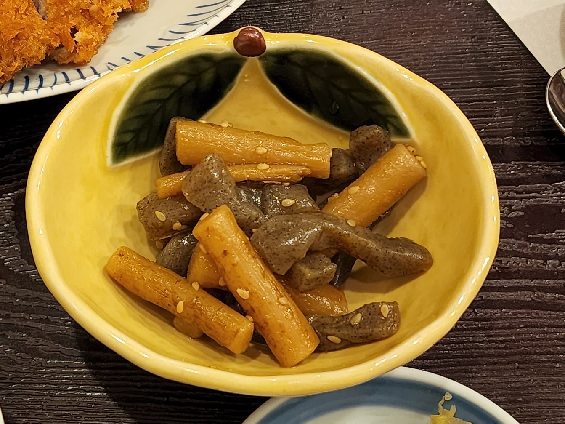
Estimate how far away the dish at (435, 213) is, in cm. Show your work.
Opposite edges: (25, 213), (499, 213)
Actual size ~ 12.5 cm
Size in pixels = 499 - 25 = 474 px
Focal length ~ 1120 px
Distance = focal length * actual size / size in pixels = 1120 * 12.5 / 474 = 29.5 cm
